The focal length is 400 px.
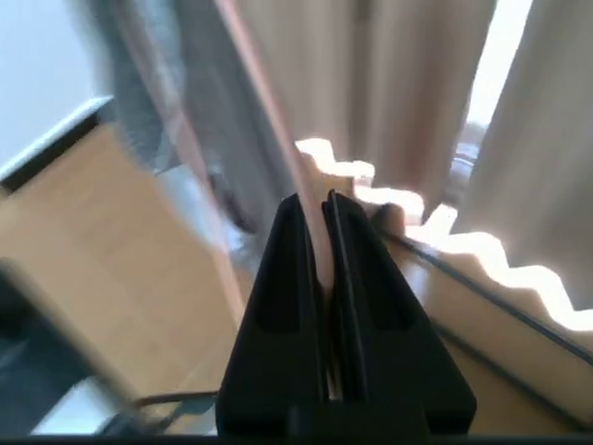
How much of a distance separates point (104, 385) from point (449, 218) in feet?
3.19

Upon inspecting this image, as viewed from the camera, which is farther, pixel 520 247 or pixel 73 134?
pixel 73 134

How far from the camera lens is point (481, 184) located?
3.047ft

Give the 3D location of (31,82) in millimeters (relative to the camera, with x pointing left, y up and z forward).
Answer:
(994, 526, 1465)

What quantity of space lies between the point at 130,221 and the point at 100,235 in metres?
0.11

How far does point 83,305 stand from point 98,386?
3.380ft

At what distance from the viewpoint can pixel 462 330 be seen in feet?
3.47

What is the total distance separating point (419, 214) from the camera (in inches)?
46.89

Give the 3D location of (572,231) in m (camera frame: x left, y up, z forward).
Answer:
(-0.614, -0.021, 0.899)

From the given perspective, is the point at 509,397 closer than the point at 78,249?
Yes

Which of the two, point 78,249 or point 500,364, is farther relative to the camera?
point 78,249

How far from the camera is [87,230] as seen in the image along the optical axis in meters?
1.40

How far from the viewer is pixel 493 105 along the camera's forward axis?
740 mm

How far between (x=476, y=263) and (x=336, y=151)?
50.6 centimetres

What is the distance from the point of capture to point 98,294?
127.2 centimetres

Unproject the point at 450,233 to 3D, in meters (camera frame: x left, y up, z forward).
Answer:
(-0.443, -0.031, 1.167)

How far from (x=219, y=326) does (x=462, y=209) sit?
74.5 cm

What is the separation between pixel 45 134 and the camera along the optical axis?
1.61 meters

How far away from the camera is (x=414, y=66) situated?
0.76 metres

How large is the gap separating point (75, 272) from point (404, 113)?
3.770 ft

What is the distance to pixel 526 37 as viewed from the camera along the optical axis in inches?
23.76
